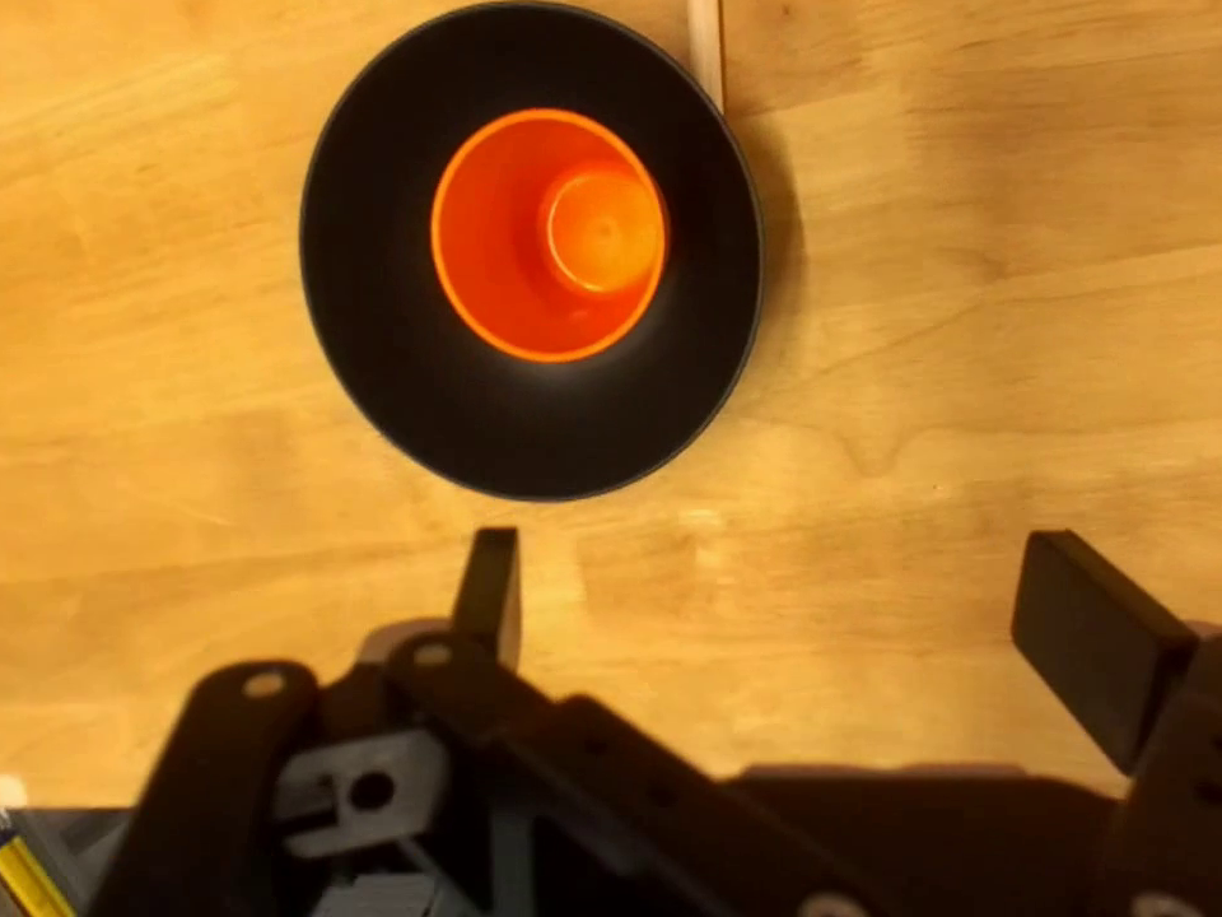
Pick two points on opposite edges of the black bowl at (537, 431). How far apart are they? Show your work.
Physical span ≈ 16.8 cm
Edge pixels: (301, 240), (761, 262)
Span in the image = √((761 - 301)² + (262 - 240)²) = 461 px
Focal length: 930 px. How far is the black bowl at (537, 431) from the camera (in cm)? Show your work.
Depth = focal length × physical span / span in the image = 930 × 16.8 / 461 = 33.9 cm
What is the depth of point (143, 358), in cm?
45.2
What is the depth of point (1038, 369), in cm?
35.0
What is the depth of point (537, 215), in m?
0.360
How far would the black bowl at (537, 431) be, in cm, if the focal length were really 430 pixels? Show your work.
Depth = focal length × physical span / span in the image = 430 × 16.8 / 461 = 15.7 cm
